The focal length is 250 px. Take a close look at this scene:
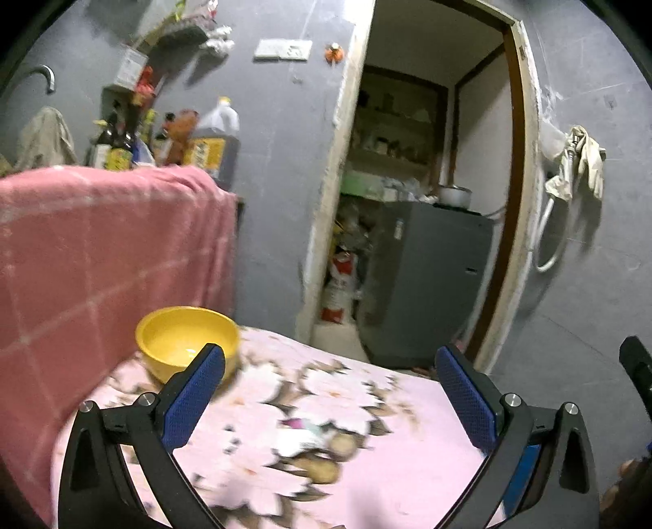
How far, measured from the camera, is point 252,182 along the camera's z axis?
0.640 meters

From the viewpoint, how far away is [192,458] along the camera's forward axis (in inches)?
6.43

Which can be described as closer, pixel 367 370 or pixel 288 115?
pixel 367 370

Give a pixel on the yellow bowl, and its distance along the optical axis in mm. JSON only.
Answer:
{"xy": [186, 339], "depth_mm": 319}

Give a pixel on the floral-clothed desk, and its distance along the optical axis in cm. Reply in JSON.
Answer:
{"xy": [285, 468], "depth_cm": 19.0}

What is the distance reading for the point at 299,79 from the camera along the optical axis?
1.849 feet

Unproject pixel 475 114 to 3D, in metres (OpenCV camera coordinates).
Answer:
(1.016, -1.099, 1.233)

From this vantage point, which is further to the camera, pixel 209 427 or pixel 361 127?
pixel 361 127

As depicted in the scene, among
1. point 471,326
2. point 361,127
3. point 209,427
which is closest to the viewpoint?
point 209,427

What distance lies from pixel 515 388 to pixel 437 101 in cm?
212.9

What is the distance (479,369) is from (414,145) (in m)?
1.706

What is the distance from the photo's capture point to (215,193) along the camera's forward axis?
434 millimetres

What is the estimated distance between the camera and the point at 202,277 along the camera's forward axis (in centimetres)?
45.6

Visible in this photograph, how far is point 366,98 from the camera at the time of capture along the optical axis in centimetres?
166.5

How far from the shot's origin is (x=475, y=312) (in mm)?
1102

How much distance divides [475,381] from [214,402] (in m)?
0.284

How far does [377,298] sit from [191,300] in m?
1.001

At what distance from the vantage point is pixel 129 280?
248 mm

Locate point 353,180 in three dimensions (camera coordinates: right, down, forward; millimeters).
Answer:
(187, -683, 1727)
